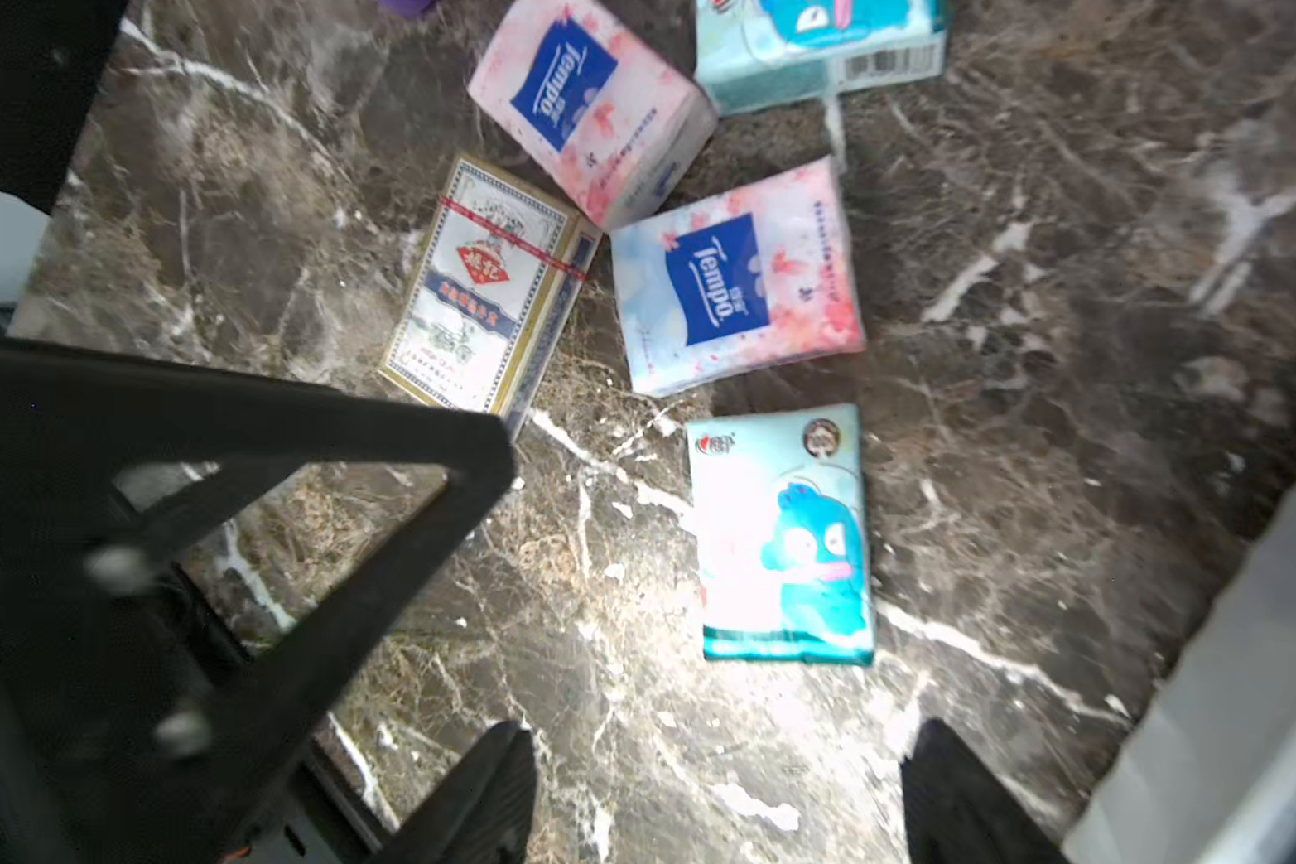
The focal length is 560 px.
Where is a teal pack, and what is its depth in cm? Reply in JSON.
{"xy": [777, 469], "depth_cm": 16.6}
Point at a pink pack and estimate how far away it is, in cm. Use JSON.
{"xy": [595, 103], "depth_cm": 18.1}
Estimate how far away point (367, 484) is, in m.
0.25
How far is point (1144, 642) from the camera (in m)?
0.17
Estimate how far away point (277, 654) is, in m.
0.08
